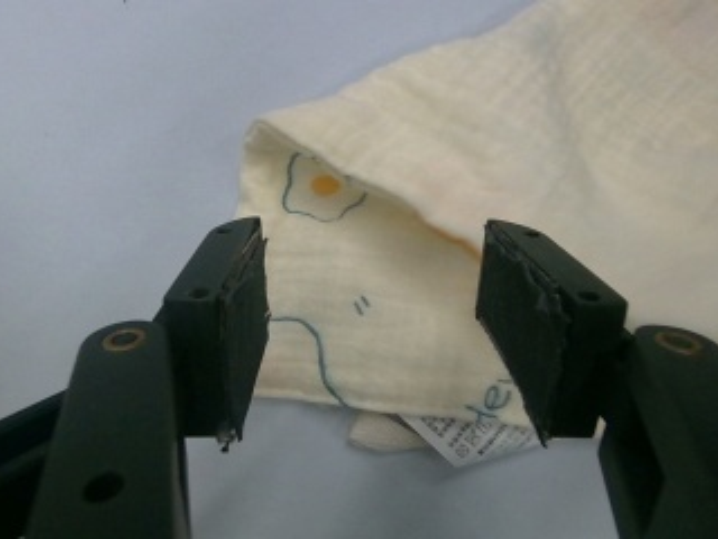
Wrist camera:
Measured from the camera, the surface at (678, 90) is 182 millimeters away.
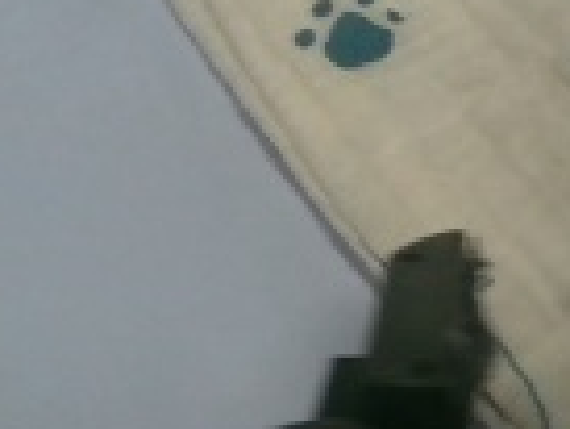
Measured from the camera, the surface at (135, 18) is 168 millimeters away.
